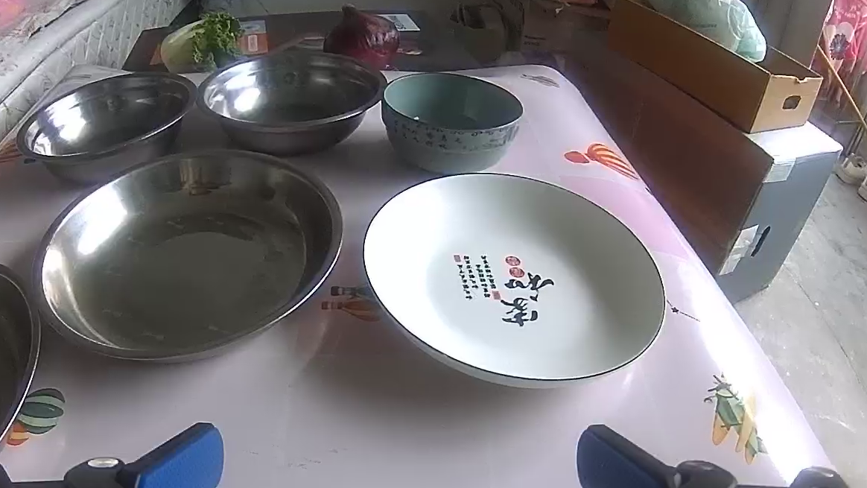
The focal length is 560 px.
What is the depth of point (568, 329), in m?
0.327
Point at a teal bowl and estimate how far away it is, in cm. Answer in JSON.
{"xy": [429, 132], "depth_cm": 39.4}
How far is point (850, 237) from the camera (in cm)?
139.1
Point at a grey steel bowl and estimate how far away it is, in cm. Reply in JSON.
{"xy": [189, 253], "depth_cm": 35.6}
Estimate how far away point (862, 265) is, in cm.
128.9
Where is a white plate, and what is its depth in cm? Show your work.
Position in the image: (521, 284)
Edges: (364, 243), (662, 318)
Apparent size = √((662 - 364)² + (318 - 243)²) = 307 px
Actual size ≈ 18.3 cm
Depth = focal length · actual size / apparent size = 560 · 18.3 / 307 = 33.4 cm
